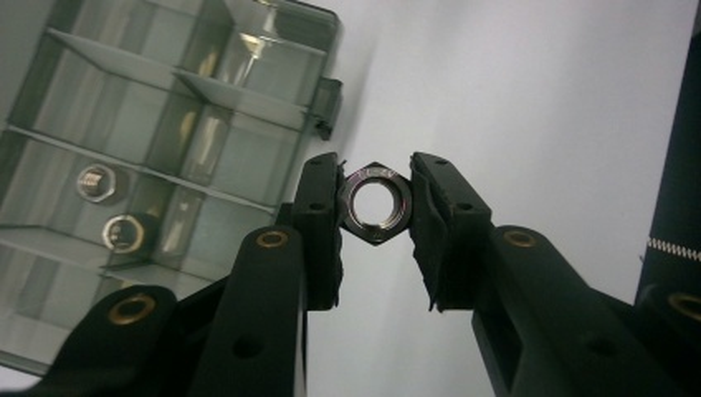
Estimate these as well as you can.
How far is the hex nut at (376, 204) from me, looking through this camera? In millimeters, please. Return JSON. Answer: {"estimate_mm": 205}
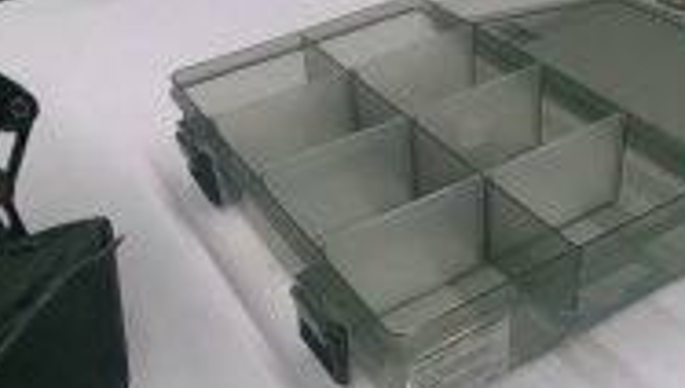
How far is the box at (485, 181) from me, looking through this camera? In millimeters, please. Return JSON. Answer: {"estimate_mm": 267}
